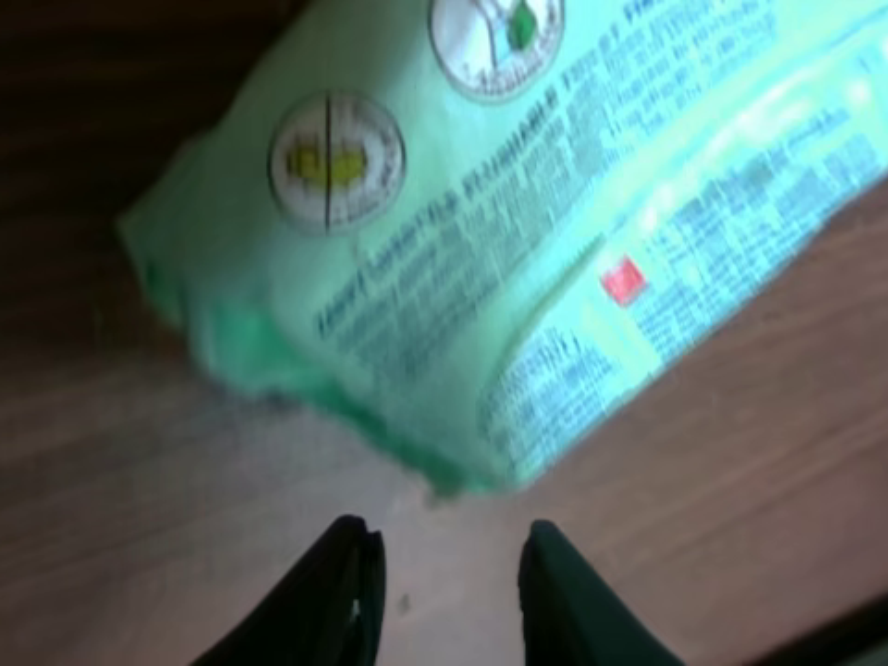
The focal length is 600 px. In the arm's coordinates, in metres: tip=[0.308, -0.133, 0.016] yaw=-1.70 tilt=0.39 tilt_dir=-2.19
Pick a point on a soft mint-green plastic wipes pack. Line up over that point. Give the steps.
Soft mint-green plastic wipes pack: at (502, 184)
Spot straight below the gripper: (394, 428)
Error right in the picture ≈ 0.010 m
Error up in the picture ≈ 0.058 m
Picture right, in the arm's axes = (cos(yaw), sin(yaw)) = (cos(-1.70), sin(-1.70)) = (-0.129, -0.992)
Picture up, in the arm's axes = (-sin(yaw), cos(yaw)) = (0.992, -0.129)
Move = error right · picture right + error up · picture up = 0.010 · (-0.129, -0.992) + 0.058 · (0.992, -0.129) = (0.056, -0.017) m
Target = tip + move = (0.308, -0.133) + (0.056, -0.017) = (0.364, -0.150) m
Distance to move = √(0.056² + (-0.017)²) = 0.059 m
Already lined up (within 0.02 m)? 0.059 ≥ 0.02, so no
